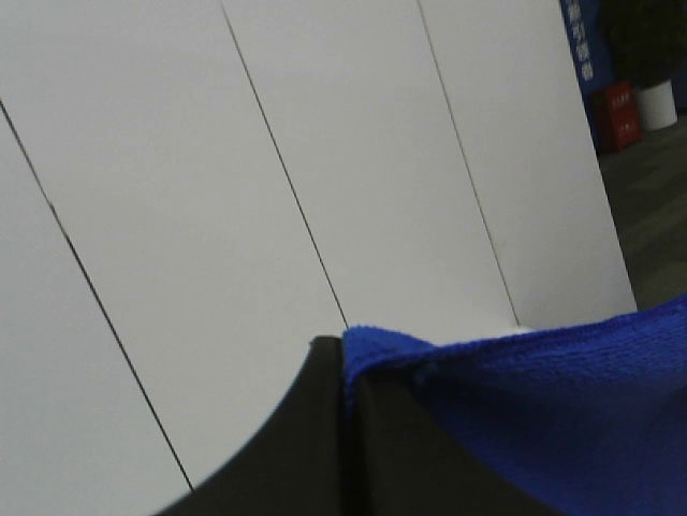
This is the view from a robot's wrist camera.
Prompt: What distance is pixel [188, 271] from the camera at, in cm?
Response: Roughly 94.0cm.

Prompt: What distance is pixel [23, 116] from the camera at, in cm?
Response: Roughly 81.6cm.

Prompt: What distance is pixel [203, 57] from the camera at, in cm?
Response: Roughly 93.6cm.

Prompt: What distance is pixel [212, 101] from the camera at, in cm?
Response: Roughly 94.5cm.

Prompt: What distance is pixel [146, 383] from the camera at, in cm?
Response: Roughly 91.5cm.

